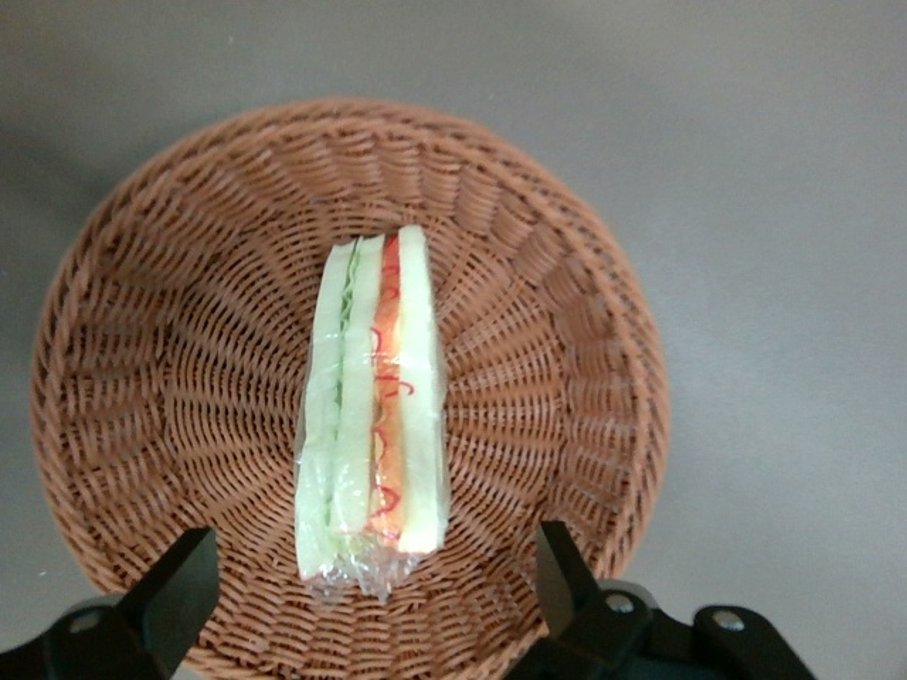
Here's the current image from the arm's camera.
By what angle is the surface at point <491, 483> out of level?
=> 5°
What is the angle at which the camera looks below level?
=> 82°
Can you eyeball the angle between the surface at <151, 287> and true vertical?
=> 34°
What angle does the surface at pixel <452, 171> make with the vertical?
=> 33°
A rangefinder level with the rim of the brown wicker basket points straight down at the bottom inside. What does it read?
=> 4.5 centimeters
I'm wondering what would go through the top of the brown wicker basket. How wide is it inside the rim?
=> 26.3 centimeters
